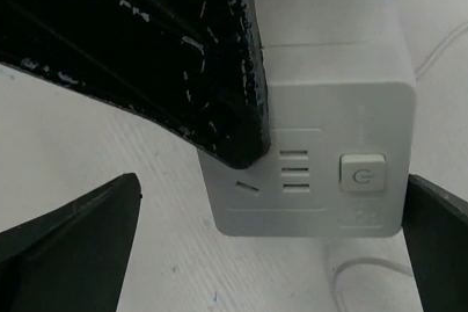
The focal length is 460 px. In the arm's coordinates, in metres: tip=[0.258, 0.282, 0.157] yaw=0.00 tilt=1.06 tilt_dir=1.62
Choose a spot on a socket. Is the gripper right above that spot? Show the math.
Socket: pixel (316, 154)
Spot straight below the gripper: (268, 186)
Error right in the image ≈ 0.016 m
Error up in the image ≈ 0.007 m
Image right, in the arm's axes = (cos(yaw), sin(yaw)) = (cos(0.00), sin(0.00)) = (1.000, 0.000)
Image up, in the arm's axes = (-sin(yaw), cos(yaw)) = (0.000, 1.000)
Move = error right · image right + error up · image up = 0.016 · (1.000, 0.000) + 0.007 · (0.000, 1.000) = (0.016, 0.007) m
Goal = tip + move = (0.258, 0.282) + (0.016, 0.007) = (0.274, 0.289) m
Distance to move = √(0.016² + 0.007²) = 0.017 m
Lined up (within 0.02 m)? 0.017 < 0.02, so yes
